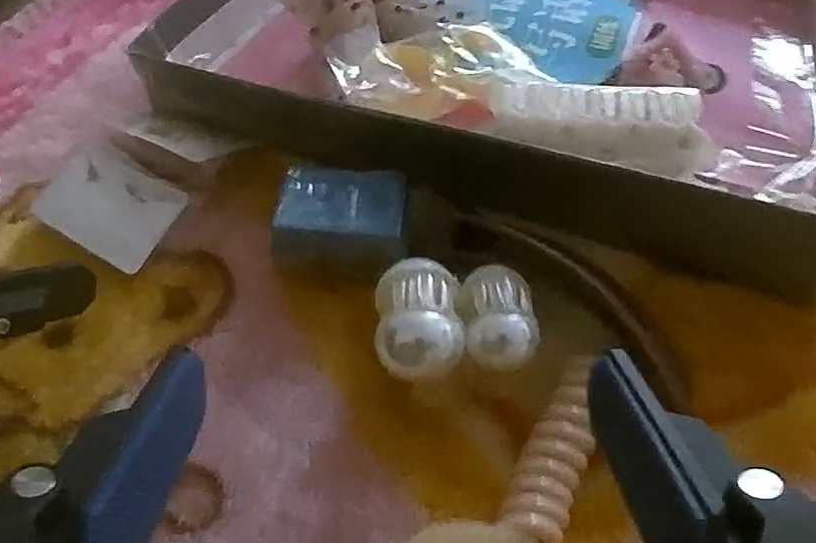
How do the small blue box and the ribbed cream hair clip compare, which is closer to the camera? Tell me briefly.

The ribbed cream hair clip, by the look of it.

Would the small blue box go between two walls 7.3 centimeters apart?

yes

